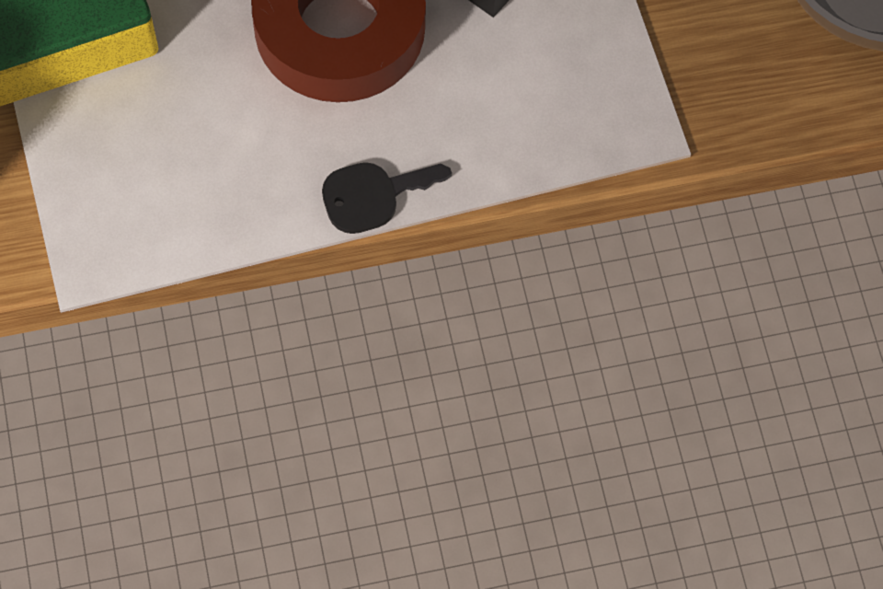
more remote of pixel (362, 63) and pixel (550, 568): pixel (550, 568)
pixel (569, 31) observed depth: 83 cm
depth at pixel (320, 533): 153 cm
d(pixel (290, 464), the key seen at (372, 193)): 78 cm
